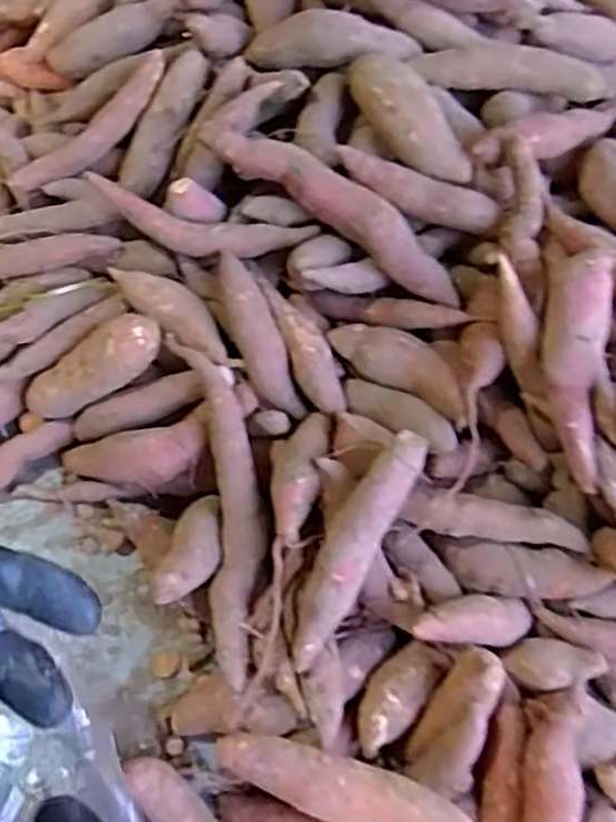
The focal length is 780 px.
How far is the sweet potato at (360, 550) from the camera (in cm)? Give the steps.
Opposite edges: (413, 433), (295, 669)
Actual size ≈ 15.5 cm
Apparent size = √((413 − 295)² + (669 − 433)²) = 264 px
Depth = focal length × actual size / apparent size = 780 × 15.5 / 264 = 45.8 cm
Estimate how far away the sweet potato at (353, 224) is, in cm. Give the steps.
Opposite edges: (215, 134), (459, 302)
Actual size ≈ 20.7 cm
Apparent size = √((459 − 215)² + (302 − 134)²) = 296 px
Depth = focal length × actual size / apparent size = 780 × 20.7 / 296 = 54.5 cm
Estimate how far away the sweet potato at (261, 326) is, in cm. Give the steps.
Opposite edges: (224, 251), (292, 418)
Actual size ≈ 12.4 cm
Apparent size = √((292 − 224)² + (418 − 251)²) = 180 px
Depth = focal length × actual size / apparent size = 780 × 12.4 / 180 = 53.7 cm
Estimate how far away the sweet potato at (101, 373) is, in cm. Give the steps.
Opposite edges: (39, 417), (155, 322)
Actual size ≈ 10.7 cm
Apparent size = √((155 − 39)² + (417 − 322)²) = 150 px
Depth = focal length × actual size / apparent size = 780 × 10.7 / 150 = 55.6 cm
